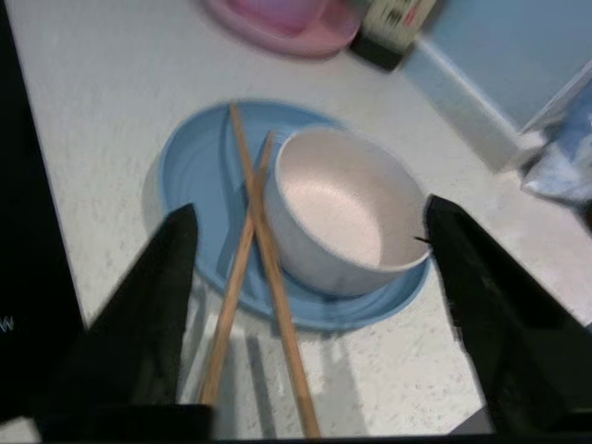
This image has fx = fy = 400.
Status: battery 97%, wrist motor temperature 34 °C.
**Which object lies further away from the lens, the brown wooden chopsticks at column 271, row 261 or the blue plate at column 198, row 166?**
The blue plate, it's more distant.

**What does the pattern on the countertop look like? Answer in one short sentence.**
The pale countertop has a fine speckled pattern.

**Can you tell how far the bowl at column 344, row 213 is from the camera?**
Looks like 31.1 cm.

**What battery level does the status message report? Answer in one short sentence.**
The battery level is 97%.

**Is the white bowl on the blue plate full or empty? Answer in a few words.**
It is empty.

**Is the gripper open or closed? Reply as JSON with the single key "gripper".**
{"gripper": "open"}

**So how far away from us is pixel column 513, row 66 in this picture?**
Roughly 45.2 cm from the viewpoint.

